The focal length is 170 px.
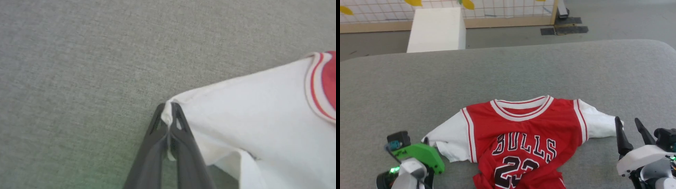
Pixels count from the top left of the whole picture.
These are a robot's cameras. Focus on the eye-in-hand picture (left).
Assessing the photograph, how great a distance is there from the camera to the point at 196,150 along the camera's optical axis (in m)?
0.071

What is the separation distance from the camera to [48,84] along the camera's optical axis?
4.03 inches

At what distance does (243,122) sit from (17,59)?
0.516 feet

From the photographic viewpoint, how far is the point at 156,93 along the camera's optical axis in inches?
4.33

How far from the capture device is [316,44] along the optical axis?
0.155 meters

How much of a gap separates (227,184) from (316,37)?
16.2cm

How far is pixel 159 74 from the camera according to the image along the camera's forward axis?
0.378 ft

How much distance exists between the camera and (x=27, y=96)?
0.098m

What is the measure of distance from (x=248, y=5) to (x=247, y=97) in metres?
0.096

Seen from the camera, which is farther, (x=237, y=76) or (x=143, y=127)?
(x=237, y=76)

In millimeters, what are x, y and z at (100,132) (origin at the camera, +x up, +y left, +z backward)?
(-22, 39, -96)

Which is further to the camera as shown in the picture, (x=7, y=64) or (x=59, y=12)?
(x=59, y=12)

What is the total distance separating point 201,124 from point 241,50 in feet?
0.231

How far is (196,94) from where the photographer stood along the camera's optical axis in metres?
0.115

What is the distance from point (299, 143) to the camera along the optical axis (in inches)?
4.72

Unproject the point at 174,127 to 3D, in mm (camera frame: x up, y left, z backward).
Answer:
(-17, -4, -86)

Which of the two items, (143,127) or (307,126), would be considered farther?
(307,126)

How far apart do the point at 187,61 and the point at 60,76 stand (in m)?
0.086

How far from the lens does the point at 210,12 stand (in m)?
0.148

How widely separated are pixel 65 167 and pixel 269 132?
13.1 centimetres

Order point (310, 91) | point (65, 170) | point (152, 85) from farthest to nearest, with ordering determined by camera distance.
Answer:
point (310, 91) → point (152, 85) → point (65, 170)

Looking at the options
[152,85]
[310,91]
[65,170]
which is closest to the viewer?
[65,170]

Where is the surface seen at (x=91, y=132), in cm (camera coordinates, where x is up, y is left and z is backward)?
(-2.2, 4.4, -9.6)
